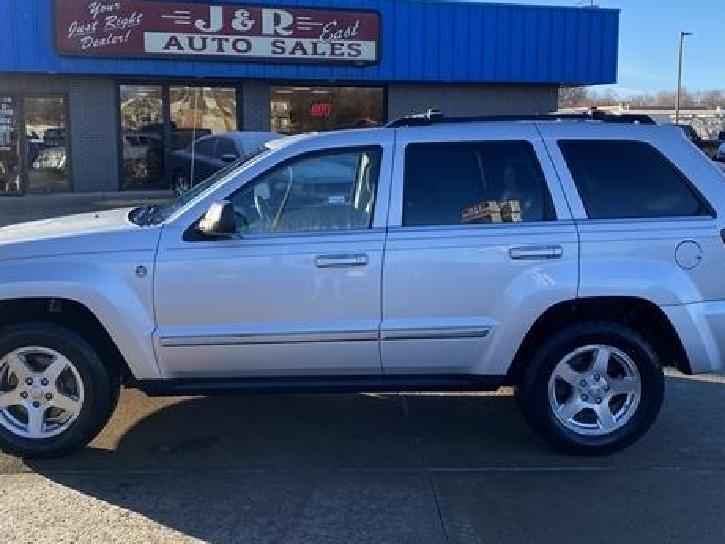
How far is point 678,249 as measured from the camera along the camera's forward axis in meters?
4.40

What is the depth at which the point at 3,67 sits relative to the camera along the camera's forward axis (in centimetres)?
1719

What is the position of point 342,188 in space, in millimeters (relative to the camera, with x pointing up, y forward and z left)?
(474, 4454, 112)

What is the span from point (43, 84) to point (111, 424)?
51.2 ft

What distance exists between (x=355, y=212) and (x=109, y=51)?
15.4 metres

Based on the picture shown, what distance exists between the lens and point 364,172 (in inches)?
175

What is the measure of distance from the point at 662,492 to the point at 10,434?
3473 mm

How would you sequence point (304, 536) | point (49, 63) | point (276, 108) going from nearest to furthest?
point (304, 536)
point (49, 63)
point (276, 108)

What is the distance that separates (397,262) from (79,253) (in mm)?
1713

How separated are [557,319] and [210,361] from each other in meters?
1.97

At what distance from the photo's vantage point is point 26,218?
14.4 meters

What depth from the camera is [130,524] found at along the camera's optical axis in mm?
3711

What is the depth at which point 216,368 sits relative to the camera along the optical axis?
14.3ft

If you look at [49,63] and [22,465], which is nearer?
[22,465]

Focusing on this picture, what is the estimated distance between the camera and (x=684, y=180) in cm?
450

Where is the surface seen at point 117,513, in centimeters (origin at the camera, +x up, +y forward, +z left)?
(-116, 381, 118)

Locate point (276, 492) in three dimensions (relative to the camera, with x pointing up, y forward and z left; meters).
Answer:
(-1.12, 4.04, 0.44)

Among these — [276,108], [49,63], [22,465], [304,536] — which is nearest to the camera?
[304,536]

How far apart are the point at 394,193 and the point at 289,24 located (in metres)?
16.0

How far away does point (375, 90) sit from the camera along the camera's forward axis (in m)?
21.4

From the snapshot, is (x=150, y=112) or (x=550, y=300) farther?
(x=150, y=112)

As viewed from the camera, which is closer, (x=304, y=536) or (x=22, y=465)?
(x=304, y=536)

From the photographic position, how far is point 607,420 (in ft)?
14.8
